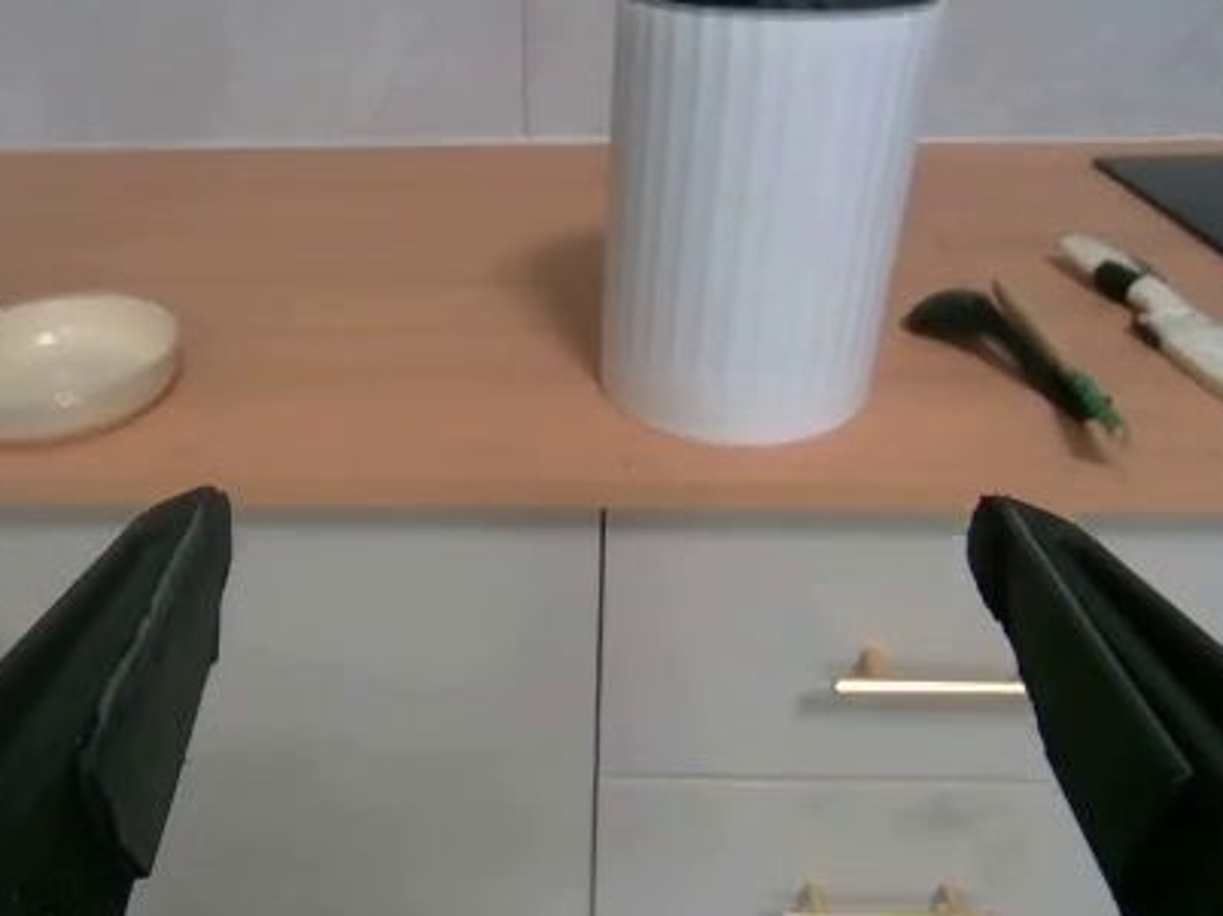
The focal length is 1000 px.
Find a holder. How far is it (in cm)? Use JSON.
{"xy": [762, 208], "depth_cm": 41.0}
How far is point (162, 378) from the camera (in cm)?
51.6
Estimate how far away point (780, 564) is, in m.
0.51
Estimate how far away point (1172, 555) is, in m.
0.50
